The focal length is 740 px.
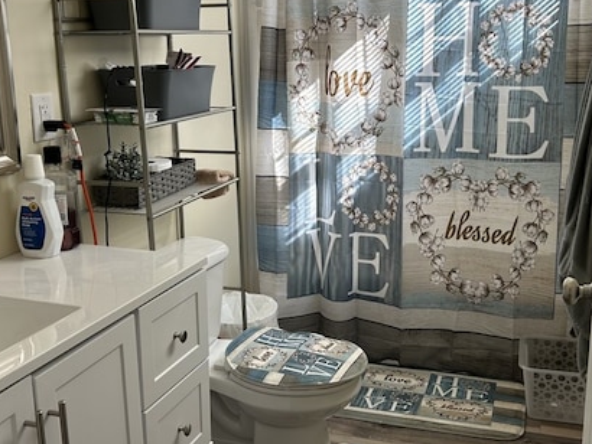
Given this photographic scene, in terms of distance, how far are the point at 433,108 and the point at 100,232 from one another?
1.40 meters

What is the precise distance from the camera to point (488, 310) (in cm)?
301

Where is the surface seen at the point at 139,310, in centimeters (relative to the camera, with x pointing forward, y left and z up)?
(163, 34, -19)

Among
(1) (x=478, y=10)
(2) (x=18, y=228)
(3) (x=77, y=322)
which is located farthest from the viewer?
(1) (x=478, y=10)

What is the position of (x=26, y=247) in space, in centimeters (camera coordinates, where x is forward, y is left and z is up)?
(187, 67, -6)

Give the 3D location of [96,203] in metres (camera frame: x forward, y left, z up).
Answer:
(2.13, 0.57, 0.05)

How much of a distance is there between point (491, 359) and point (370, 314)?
1.77ft

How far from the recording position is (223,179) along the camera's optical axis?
95.2 inches

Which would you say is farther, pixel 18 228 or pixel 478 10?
pixel 478 10

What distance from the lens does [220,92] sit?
113 inches

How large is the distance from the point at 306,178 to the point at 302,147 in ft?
0.43

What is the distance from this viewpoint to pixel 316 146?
3.09 metres

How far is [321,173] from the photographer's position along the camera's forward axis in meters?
3.12

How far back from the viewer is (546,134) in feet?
8.98

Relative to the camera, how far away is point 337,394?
2191mm

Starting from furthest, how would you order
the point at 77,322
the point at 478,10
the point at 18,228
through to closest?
the point at 478,10 > the point at 18,228 > the point at 77,322

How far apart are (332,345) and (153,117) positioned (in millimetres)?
910

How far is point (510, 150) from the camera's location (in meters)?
2.80

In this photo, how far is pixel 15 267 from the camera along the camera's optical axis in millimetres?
1812

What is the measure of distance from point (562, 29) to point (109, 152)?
1673 mm

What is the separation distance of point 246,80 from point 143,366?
1.68 meters

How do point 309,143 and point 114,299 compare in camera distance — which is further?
point 309,143

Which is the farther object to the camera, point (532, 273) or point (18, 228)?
point (532, 273)
